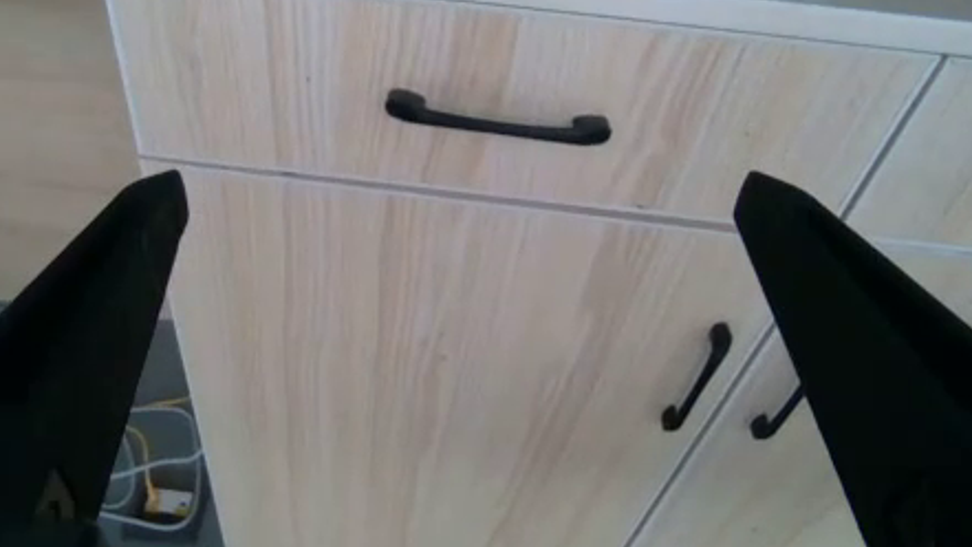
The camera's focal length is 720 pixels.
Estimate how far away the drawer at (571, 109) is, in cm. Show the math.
Physical size ≈ 42.7 cm
Endpoints: (124, 60), (878, 144)
Size in pixels = √((878 - 124)² + (144 - 60)²) = 759 px
Depth = focal length × physical size / size in pixels = 720 × 42.7 / 759 = 40.5 cm
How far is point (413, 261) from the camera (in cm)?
49.9
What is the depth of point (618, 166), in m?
0.428
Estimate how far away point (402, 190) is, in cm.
45.6
